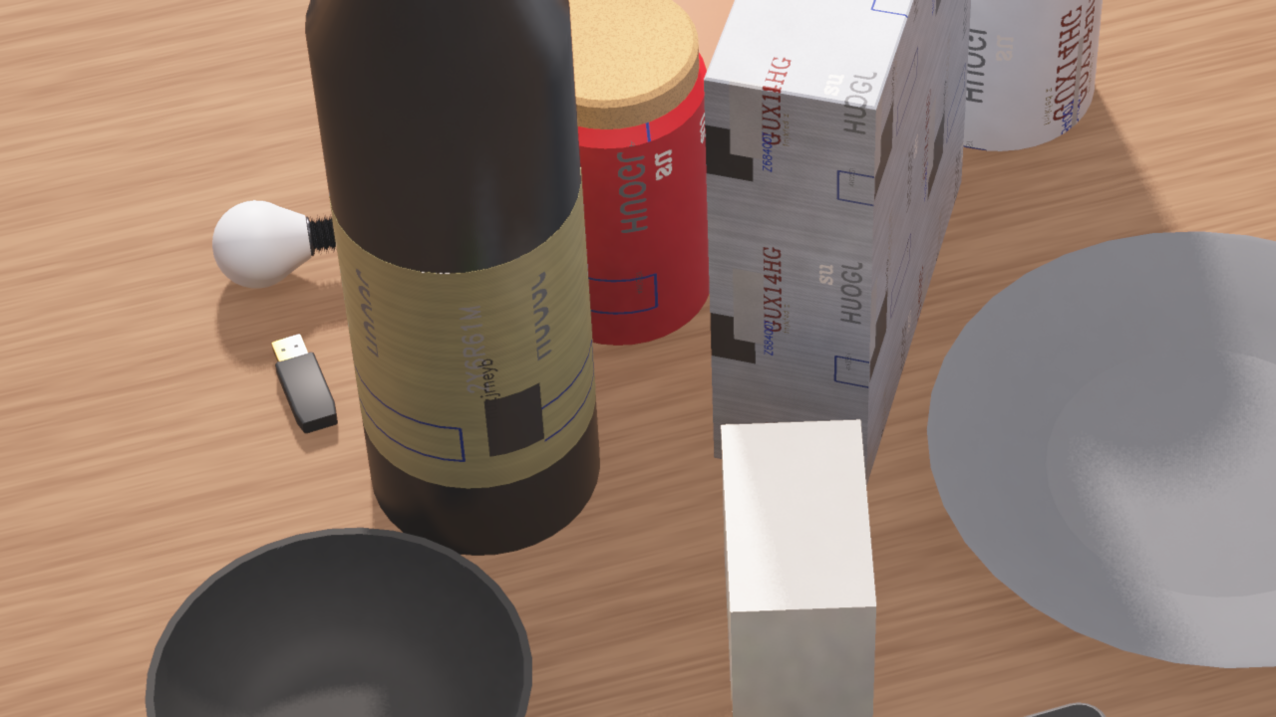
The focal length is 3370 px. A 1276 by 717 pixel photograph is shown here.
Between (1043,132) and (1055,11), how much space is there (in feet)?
0.219

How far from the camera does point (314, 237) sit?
1342 mm

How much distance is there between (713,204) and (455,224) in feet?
0.342

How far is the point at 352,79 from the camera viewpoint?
1.090m

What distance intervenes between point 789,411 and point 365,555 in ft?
0.545

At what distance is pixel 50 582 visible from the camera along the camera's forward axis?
1.258m

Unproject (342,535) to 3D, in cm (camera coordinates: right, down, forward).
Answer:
(-10.7, 6.4, 122.1)

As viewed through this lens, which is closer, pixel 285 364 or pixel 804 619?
pixel 804 619

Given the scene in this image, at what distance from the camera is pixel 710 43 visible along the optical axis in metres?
1.434

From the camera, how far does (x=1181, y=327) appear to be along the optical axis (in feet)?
4.307

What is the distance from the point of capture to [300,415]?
4.258ft

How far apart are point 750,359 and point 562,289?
0.308 ft

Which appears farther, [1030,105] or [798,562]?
[1030,105]

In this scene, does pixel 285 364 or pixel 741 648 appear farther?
pixel 285 364

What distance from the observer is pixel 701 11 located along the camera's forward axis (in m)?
1.447

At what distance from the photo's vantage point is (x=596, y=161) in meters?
1.243

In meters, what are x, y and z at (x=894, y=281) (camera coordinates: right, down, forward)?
(0.095, -0.029, 1.244)
